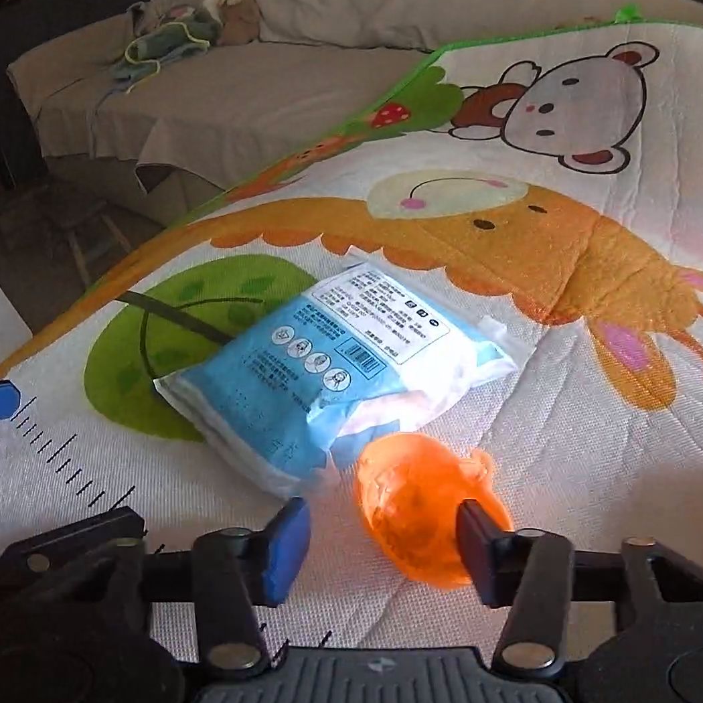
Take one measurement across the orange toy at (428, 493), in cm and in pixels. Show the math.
True size: about 5.5 cm
Opposite edges: (409, 433), (457, 585)
Size in pixels = sqrt((457 - 409)^2 + (585 - 433)^2) = 159 px
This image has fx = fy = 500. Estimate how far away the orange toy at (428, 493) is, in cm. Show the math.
Distance = focal length * true size / size in pixels = 500 * 5.5 / 159 = 17.3 cm
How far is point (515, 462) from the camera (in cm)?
19.9
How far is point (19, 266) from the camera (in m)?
1.10
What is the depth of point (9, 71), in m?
1.23
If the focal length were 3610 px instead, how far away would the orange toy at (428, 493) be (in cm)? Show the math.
Distance = focal length * true size / size in pixels = 3610 * 5.5 / 159 = 124.9 cm
